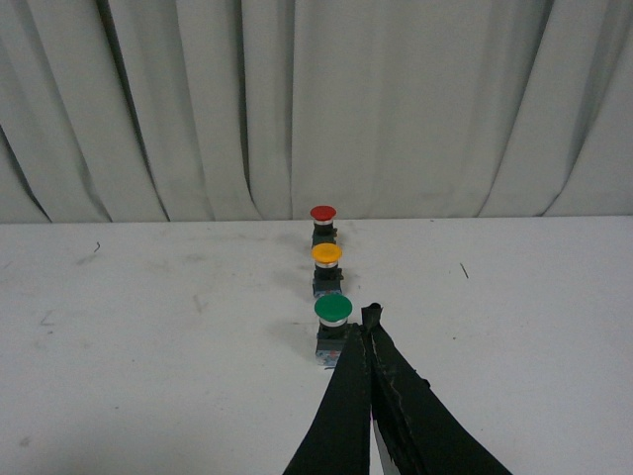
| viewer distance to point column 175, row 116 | 59.9 centimetres |
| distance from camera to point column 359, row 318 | 49.1 centimetres |
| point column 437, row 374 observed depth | 41.4 centimetres |
